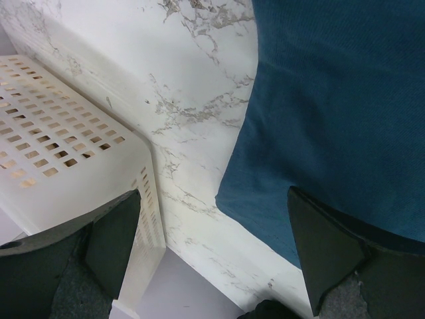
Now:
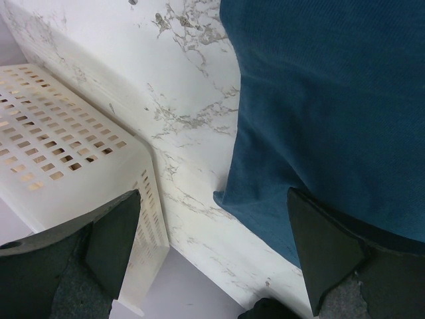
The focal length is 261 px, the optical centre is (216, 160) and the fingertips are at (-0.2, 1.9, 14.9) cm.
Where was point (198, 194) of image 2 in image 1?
[199, 192]
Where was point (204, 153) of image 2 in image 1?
[209, 149]
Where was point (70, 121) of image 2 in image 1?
[64, 115]
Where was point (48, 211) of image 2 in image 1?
[41, 210]
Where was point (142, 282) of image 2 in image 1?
[138, 284]
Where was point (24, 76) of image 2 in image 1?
[15, 68]
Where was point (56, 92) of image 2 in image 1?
[49, 85]
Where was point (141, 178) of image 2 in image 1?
[140, 176]
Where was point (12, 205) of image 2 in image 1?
[2, 204]
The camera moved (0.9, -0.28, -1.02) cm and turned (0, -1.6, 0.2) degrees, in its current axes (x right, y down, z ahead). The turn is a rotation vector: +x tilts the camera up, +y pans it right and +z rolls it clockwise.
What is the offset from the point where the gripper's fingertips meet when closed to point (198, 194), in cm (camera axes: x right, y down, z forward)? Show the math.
Same point in image 1: (199, 192)
Lens distortion: small
Without the rotation = (199, 192) rotated by (0, 1.6, -0.2) degrees = (206, 192)
Shift in x = 206 - 198 = 8 px, too small to triangulate
Depth by eye ~ 24.1 cm
Right of the camera = (x - centre x) * depth / focal length = (198 - 216) * 24.1 / 261 = -1.7 cm
Down from the camera = (y - centre y) * depth / focal length = (194 - 160) * 24.1 / 261 = 3.1 cm
Offset = (right, down, depth) - fingertips = (-1.7, 3.1, 24.1) - (-0.2, 1.9, 14.9) = (-1.5, 1.2, 9.2) cm
Would the fingertips close on that exact spot? no
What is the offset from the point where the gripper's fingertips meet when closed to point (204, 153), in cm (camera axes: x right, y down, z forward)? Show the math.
Same point in image 1: (209, 149)
Lens distortion: small
Without the rotation = (209, 149) rotated by (0, 1.6, -0.2) degrees = (216, 149)
Shift in x = 216 - 204 = 12 px
Pixels from centre = 216 - 216 = 0 px
Depth = (focal length * move right - pixels from centre * move ahead) / shift = (261 * 0.9 - 0 * (-1.02)) / 12 = (234.9 - 0) / 12 = 234.9 / 12 = 19.6 cm
Right of the camera = (x - centre x) * depth / focal length = (204 - 216) * 19.6 / 261 = -0.9 cm
Down from the camera = (y - centre y) * depth / focal length = (153 - 160) * 19.6 / 261 = -0.5 cm
Offset = (right, down, depth) - fingertips = (-0.9, -0.5, 19.6) - (-0.2, 1.9, 14.9) = (-0.7, -2.4, 4.7) cm
Would the fingertips close on that exact spot? no
